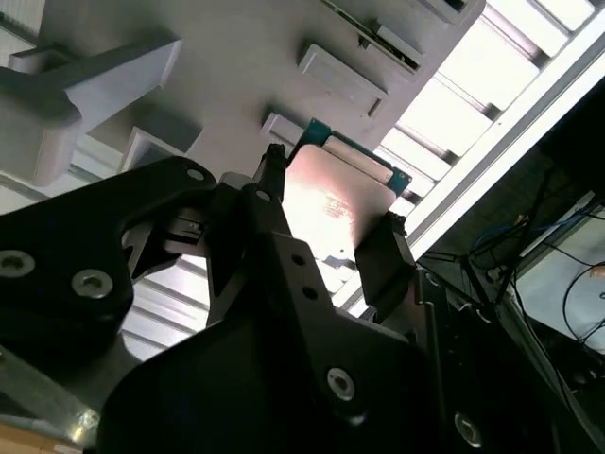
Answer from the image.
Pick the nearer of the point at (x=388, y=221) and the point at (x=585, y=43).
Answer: the point at (x=388, y=221)
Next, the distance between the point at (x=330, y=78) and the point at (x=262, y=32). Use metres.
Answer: 0.049 m
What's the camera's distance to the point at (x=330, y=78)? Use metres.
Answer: 0.226 m
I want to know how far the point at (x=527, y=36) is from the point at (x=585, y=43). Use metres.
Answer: 0.036 m
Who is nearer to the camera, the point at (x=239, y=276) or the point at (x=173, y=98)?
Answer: the point at (x=239, y=276)
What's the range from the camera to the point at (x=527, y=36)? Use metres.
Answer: 0.226 m
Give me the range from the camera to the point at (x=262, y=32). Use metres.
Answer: 0.223 m
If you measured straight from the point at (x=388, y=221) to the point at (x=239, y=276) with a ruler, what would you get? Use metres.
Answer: 0.072 m
